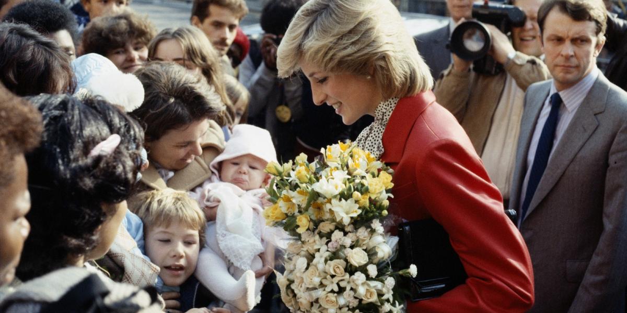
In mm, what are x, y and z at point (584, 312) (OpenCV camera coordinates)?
(1294, 748, 3299)

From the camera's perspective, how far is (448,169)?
2.12m

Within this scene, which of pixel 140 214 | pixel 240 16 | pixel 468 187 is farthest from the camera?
pixel 240 16

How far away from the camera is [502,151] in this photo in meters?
4.03

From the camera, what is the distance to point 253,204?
9.99 feet

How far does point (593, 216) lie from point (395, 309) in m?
1.69

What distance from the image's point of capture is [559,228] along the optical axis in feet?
11.2

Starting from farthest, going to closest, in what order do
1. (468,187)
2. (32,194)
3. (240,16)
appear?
(240,16)
(468,187)
(32,194)

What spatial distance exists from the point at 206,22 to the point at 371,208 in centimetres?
302

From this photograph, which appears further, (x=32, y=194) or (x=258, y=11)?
(x=258, y=11)

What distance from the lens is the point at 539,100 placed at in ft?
12.4

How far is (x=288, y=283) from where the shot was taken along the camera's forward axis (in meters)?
2.27

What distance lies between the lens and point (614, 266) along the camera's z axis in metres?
3.27

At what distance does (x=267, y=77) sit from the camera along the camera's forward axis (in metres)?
4.85

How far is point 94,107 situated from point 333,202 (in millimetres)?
764

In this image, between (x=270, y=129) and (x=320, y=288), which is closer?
(x=320, y=288)

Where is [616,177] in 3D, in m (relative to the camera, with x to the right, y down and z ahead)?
(1.41, 0.10, 3.21)

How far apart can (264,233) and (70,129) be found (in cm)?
147

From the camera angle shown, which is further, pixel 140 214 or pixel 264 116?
pixel 264 116

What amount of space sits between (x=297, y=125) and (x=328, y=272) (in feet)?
8.84

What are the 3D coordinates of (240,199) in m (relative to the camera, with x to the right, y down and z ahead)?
(-0.32, 0.19, 3.06)

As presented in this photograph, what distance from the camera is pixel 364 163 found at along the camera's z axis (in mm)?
2191

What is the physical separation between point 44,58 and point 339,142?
3.41ft
